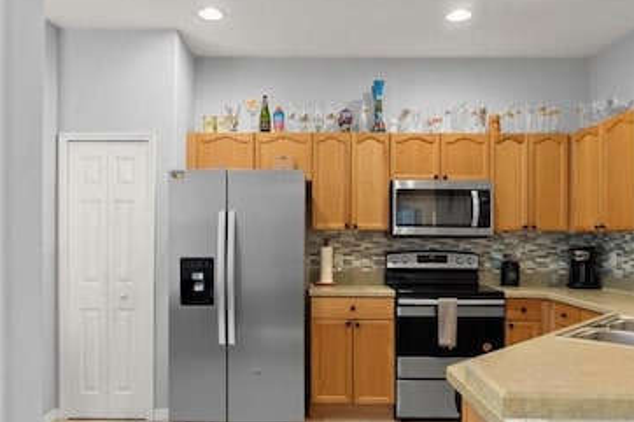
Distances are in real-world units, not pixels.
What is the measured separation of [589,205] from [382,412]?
7.14 ft

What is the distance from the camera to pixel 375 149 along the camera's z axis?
4.92m

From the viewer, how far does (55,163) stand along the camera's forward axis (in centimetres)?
448

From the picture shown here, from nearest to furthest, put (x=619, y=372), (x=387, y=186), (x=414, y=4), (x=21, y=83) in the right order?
1. (x=21, y=83)
2. (x=619, y=372)
3. (x=414, y=4)
4. (x=387, y=186)

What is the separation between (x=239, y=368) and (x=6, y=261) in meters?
3.24

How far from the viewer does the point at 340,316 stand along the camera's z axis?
453cm

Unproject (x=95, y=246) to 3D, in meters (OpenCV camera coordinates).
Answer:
(-1.63, 0.26, 4.44)

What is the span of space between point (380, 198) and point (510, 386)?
3750 mm

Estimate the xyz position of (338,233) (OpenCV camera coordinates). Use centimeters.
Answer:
(18, 20, 518)

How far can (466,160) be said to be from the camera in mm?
4944

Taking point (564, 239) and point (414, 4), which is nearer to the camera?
point (414, 4)

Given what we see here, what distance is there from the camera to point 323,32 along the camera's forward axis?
458 centimetres

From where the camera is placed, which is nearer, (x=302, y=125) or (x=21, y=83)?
(x=21, y=83)

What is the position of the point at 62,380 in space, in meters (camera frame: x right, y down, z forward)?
(-1.87, 1.25, 4.39)

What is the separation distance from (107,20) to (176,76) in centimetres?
59

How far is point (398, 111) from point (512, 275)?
5.45 ft

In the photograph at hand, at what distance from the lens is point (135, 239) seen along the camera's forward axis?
4.44 meters

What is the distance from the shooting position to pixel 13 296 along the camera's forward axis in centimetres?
106

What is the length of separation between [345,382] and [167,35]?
2875mm

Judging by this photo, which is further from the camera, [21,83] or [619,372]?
[619,372]

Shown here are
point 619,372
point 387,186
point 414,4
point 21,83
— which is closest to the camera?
point 21,83

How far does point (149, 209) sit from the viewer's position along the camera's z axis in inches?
176

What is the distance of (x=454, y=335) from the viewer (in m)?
4.43
